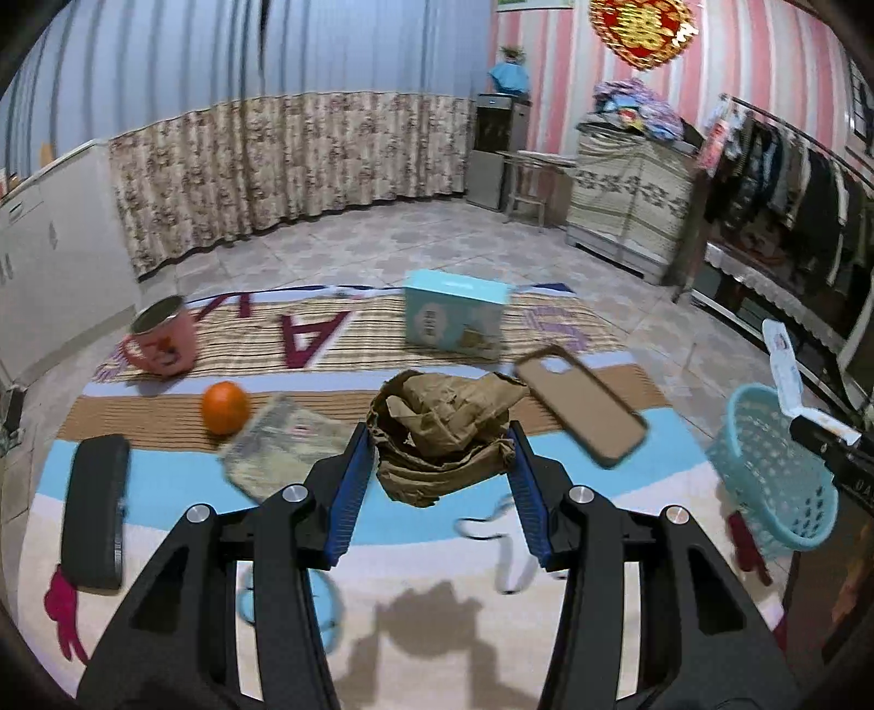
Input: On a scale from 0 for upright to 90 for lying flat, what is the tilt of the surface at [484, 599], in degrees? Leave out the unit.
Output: 90
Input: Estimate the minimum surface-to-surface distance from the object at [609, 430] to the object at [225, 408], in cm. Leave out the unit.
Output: 26.1
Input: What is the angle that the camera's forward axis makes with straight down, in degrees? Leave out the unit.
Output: 51
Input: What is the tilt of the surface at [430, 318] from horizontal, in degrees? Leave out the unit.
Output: 89
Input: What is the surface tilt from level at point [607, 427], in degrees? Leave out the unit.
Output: 1
